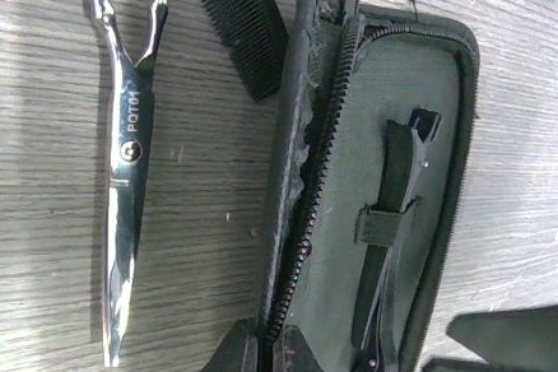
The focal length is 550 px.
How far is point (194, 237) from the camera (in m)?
0.196
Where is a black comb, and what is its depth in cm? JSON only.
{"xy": [250, 32], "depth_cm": 17.4}
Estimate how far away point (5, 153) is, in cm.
14.5
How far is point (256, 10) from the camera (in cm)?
17.2
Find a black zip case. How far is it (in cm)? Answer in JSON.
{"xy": [373, 124], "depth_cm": 22.2}
